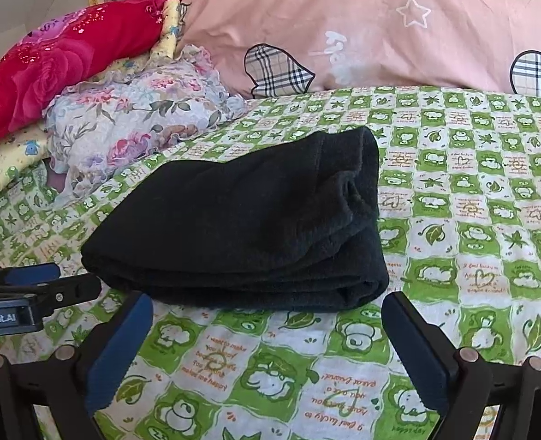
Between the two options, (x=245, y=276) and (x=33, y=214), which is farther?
(x=33, y=214)

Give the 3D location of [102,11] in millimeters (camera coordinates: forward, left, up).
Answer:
(433, 387, 477)

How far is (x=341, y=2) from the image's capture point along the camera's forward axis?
390mm

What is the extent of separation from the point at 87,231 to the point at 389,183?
388mm

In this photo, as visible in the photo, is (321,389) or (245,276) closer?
(321,389)

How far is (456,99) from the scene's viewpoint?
1.154 feet

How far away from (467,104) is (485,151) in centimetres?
11.7

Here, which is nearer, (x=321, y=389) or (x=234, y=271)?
(x=321, y=389)

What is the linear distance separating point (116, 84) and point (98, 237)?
45.1 centimetres

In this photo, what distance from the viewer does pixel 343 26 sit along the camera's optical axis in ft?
1.364

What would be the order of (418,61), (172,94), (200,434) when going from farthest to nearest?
(172,94), (418,61), (200,434)

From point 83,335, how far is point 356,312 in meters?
0.233

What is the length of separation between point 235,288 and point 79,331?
0.169 meters

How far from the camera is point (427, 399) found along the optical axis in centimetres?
6.7

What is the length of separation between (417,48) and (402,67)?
4.8cm

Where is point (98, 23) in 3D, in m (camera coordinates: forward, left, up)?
(0.424, 0.376, 0.429)

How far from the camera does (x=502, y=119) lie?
29.8 cm

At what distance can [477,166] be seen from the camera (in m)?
0.268

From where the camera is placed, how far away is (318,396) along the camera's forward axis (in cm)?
13.0

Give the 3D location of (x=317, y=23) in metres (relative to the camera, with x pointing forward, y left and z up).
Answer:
(0.433, -0.090, 0.366)

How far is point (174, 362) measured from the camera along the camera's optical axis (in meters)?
0.163

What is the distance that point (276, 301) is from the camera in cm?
18.2

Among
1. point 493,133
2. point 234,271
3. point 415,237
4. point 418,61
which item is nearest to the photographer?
point 234,271
